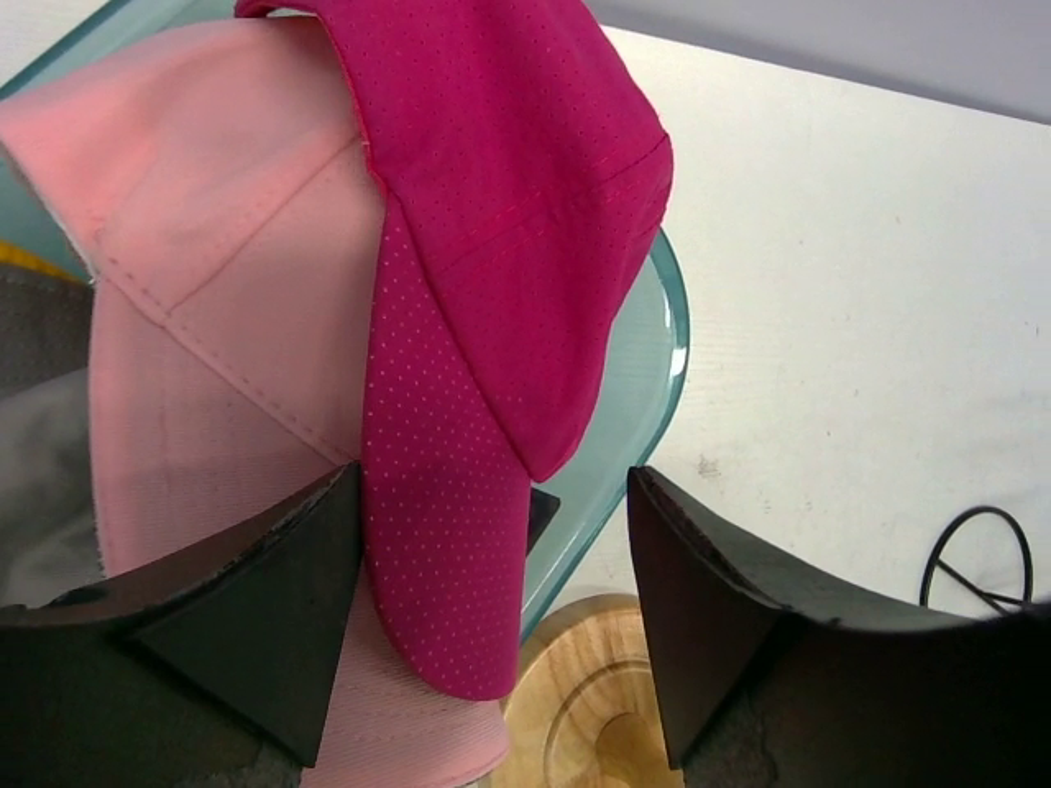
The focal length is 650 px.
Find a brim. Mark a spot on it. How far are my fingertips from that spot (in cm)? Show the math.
Where the fingertips would meet: pixel (500, 475), depth ~ 14.9 cm
Brim: pixel (447, 483), depth ~ 16.1 cm
Forward = object depth - fingertip depth = 16.1 - 14.9 = 1.2 cm
Right of the fingertips ~ -1.4 cm
Down from the fingertips ~ 0.3 cm
Distance = sqrt(forward**2 + right**2 + down**2) = sqrt(1.2**2 + (-1.4)**2 + 0.3**2) = 1.9 cm
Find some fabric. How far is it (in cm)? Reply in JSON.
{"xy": [519, 151], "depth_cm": 16.3}
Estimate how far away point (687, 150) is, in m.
0.391
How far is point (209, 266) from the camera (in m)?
0.160
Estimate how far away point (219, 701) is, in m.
0.077
